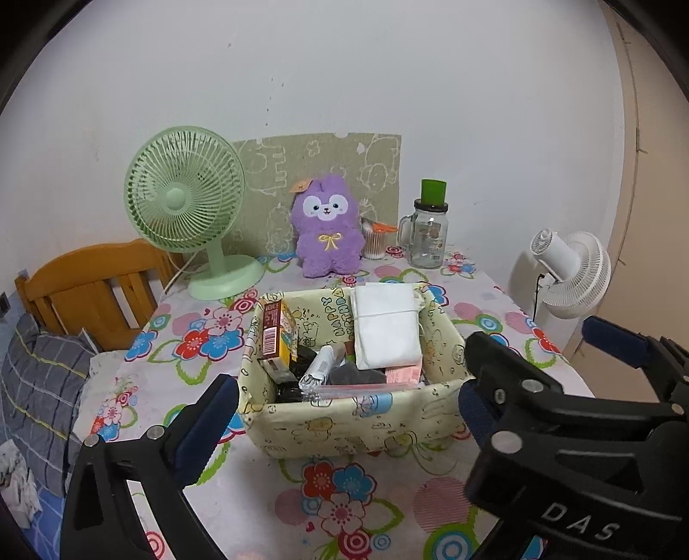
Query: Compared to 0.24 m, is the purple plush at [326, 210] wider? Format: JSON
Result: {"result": false}
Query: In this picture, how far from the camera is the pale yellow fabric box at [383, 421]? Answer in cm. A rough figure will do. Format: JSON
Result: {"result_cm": 19}
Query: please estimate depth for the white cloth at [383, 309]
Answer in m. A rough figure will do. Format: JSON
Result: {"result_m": 0.27}
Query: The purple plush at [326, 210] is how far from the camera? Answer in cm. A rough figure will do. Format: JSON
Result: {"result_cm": 50}
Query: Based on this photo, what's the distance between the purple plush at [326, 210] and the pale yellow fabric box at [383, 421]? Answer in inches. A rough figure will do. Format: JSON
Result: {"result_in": 17}
